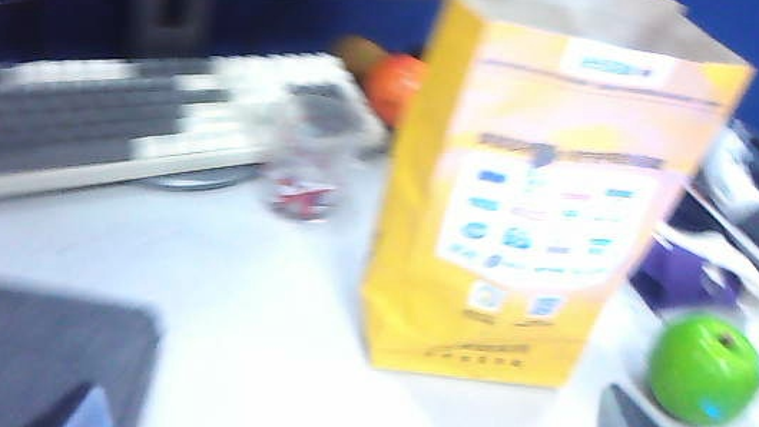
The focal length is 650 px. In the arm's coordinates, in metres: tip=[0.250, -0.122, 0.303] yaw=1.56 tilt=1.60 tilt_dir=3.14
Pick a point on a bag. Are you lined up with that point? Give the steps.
Bag: pixel (550, 202)
Going straight down, the gripper lands: below the picture
Offset right in the picture ≈ 0.111 m
Offset up in the picture ≈ 0.250 m
Picture right, in the arm's axes = (cos(yaw), sin(yaw)) = (cos(1.56), sin(1.56)) = (0.011, 1.000)
Picture up, in the arm's axes = (-sin(yaw), cos(yaw)) = (-1.000, 0.011)
Move = offset right · picture right + offset up · picture up = 0.111 · (0.011, 1.000) + 0.250 · (-1.000, 0.011) = (-0.249, 0.114) m
Target = tip + move = (0.250, -0.122) + (-0.249, 0.114) = (0.001, -0.008) m
Length of the move = √((-0.249)² + 0.114²) = 0.274 m
Lined up (within 0.02 m)? 0.274 ≥ 0.02, so no
